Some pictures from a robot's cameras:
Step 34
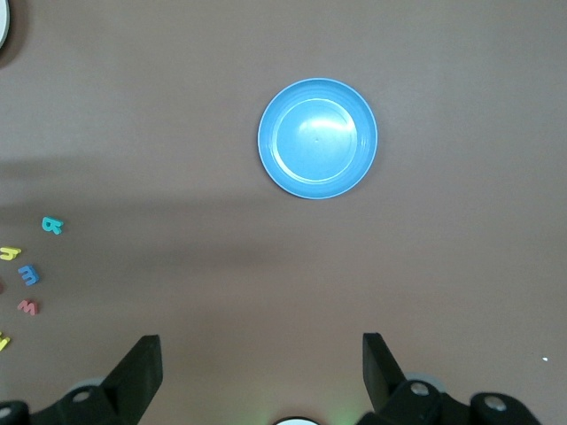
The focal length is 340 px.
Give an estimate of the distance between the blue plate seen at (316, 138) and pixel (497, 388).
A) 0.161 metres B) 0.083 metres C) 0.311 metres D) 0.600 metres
D

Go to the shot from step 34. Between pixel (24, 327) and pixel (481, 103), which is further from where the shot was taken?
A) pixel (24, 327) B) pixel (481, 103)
A

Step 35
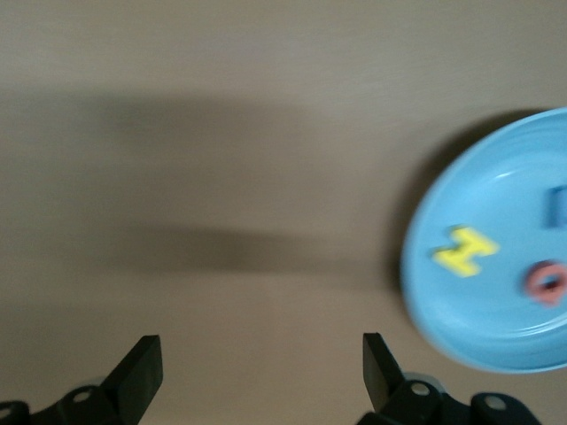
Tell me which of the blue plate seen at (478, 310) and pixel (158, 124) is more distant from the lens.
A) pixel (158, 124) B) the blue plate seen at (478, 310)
B

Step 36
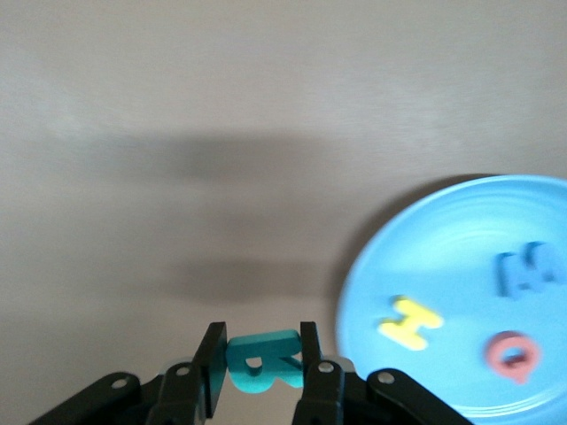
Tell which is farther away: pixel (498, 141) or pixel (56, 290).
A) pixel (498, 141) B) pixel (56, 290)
B

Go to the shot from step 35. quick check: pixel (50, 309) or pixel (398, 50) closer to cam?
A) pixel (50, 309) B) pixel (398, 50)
B

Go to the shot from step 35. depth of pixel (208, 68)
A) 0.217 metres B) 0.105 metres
A

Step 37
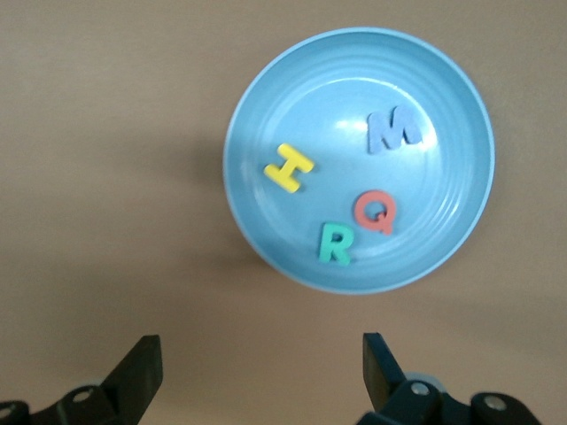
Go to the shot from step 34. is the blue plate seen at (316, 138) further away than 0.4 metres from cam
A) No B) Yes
B

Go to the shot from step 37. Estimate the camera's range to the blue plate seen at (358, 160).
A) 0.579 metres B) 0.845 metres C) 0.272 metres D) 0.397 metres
C

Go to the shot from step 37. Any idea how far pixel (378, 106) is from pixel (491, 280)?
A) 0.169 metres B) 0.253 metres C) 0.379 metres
A

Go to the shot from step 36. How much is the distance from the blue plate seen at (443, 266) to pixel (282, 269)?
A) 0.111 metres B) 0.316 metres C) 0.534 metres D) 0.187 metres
A

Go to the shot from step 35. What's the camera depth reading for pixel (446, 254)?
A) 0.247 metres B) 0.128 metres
A

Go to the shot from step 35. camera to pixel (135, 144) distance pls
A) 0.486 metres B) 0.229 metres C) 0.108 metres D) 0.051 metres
B

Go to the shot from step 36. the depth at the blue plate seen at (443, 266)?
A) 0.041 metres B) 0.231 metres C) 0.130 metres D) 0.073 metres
B

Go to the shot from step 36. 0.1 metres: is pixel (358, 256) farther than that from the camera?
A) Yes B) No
A

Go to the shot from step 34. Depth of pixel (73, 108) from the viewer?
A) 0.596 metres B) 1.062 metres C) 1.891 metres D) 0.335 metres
A

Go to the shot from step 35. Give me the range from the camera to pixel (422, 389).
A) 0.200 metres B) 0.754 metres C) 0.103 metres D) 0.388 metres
C

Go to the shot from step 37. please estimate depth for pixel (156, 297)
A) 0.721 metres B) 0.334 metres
B

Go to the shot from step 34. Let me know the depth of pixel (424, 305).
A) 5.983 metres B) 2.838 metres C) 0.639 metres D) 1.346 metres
C

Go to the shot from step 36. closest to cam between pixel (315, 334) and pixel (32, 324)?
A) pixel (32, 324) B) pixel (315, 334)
B

